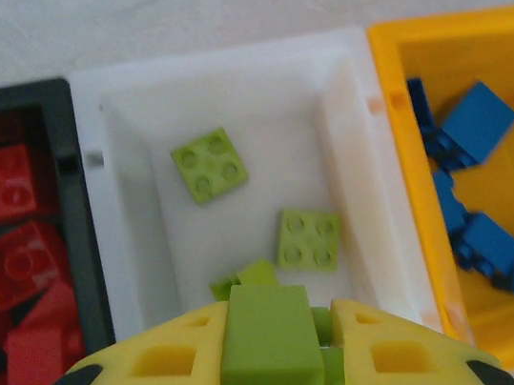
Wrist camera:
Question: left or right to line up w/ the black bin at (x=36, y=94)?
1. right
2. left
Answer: 2. left

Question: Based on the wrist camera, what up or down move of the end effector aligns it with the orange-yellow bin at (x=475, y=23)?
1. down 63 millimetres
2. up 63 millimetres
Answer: 2. up 63 millimetres

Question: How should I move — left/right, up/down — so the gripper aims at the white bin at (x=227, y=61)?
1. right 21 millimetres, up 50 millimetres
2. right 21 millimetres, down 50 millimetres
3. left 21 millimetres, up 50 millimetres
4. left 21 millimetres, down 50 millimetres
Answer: 3. left 21 millimetres, up 50 millimetres

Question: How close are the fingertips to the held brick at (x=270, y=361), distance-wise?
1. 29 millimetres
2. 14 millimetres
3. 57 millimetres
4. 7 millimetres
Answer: 1. 29 millimetres

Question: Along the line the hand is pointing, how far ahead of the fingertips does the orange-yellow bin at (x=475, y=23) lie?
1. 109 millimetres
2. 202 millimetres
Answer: 1. 109 millimetres

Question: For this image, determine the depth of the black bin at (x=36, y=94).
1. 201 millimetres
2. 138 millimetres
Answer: 2. 138 millimetres

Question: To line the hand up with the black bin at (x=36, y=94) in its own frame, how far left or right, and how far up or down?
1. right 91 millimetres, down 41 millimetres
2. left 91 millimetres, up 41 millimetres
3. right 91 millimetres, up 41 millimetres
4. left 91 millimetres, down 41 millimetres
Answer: 2. left 91 millimetres, up 41 millimetres

